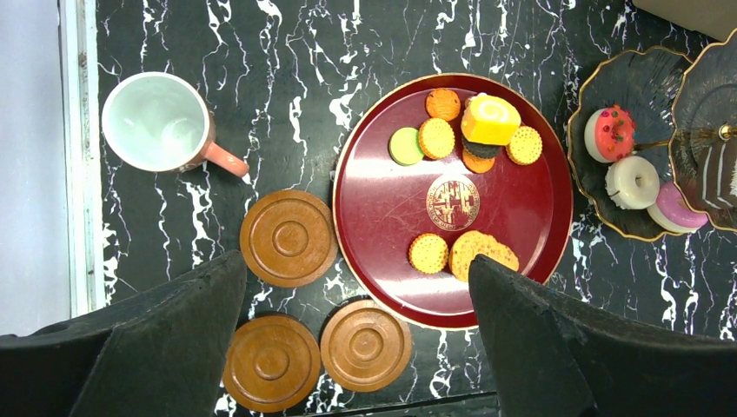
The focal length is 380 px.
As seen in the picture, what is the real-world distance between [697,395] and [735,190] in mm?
418

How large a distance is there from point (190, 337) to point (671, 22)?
0.703 metres

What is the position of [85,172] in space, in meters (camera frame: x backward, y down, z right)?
(-0.401, -0.043, -0.298)

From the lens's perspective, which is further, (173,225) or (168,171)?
(173,225)

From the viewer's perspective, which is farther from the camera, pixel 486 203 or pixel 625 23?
pixel 625 23

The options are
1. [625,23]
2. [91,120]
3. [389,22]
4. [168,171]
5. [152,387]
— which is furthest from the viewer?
[625,23]

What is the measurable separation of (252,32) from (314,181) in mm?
179

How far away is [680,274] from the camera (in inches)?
20.95

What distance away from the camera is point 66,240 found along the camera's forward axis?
413mm

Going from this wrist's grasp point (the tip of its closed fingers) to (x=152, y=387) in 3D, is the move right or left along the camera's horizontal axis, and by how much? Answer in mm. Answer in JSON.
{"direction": "left", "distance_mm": 44}

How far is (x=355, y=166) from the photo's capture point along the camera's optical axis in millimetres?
437

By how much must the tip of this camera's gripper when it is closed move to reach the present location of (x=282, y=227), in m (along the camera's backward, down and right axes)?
(-0.270, -0.001, -0.086)

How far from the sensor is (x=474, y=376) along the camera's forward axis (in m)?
0.476

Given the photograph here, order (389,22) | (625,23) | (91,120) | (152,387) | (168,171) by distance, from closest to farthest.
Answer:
(152,387), (168,171), (91,120), (389,22), (625,23)

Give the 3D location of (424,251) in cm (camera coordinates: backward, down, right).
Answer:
(-44.3, 4.6, 7.4)

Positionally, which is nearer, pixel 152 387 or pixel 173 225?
pixel 152 387

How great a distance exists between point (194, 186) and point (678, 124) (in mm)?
501

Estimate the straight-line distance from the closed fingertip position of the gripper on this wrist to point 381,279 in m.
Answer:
0.305

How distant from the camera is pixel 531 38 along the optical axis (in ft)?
1.580

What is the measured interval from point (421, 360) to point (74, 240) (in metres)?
0.422

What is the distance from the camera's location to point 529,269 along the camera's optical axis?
48.3cm

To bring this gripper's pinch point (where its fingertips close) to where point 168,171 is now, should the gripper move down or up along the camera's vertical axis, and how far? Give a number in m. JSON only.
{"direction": "up", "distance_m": 0.052}

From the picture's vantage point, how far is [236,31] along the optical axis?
414 millimetres

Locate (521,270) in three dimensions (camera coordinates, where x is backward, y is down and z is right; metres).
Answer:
(-0.483, 0.075, 0.207)

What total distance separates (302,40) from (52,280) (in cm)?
38.0

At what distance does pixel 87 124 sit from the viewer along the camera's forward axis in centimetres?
40.1

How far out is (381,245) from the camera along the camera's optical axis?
0.446 meters
